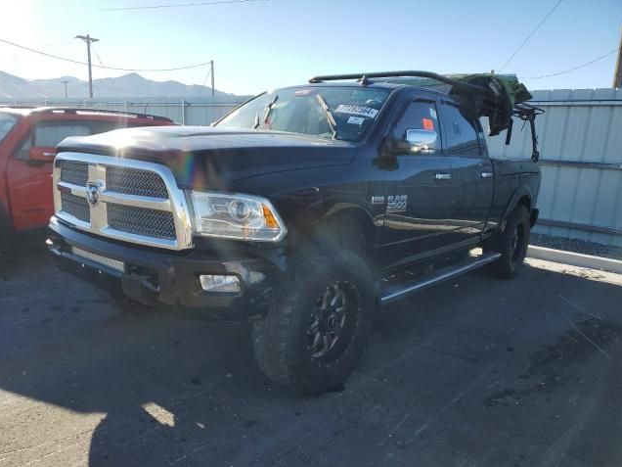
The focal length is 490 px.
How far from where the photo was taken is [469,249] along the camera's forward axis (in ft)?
17.1

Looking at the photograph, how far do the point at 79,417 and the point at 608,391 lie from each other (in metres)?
3.45

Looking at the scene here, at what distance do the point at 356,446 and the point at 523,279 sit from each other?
451 cm

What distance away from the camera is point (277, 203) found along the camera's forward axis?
2660 millimetres

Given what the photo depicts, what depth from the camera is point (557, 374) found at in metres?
3.64

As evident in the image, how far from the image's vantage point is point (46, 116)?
558cm

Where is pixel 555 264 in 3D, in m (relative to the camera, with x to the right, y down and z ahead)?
(3.61, 0.46, 7.23)

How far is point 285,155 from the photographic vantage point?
288cm

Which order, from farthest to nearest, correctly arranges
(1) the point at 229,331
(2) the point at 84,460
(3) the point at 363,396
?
1. (1) the point at 229,331
2. (3) the point at 363,396
3. (2) the point at 84,460

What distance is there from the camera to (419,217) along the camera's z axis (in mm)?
3912

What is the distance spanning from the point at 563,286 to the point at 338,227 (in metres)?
4.11

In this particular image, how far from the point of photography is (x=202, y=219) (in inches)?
99.9

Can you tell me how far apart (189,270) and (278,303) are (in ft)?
1.80

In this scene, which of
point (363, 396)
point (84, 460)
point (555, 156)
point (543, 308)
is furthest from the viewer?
point (555, 156)

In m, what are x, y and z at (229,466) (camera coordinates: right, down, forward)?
(-0.40, 1.14, 2.40)

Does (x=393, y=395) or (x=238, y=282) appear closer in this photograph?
(x=238, y=282)

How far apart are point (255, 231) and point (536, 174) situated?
5.00 metres

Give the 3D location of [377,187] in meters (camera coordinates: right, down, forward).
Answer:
(0.46, -0.32, 3.39)

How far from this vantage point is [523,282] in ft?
20.3

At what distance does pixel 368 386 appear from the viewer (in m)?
3.28

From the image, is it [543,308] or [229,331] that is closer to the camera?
[229,331]

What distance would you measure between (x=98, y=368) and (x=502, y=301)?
4.07 m

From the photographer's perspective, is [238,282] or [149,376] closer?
[238,282]
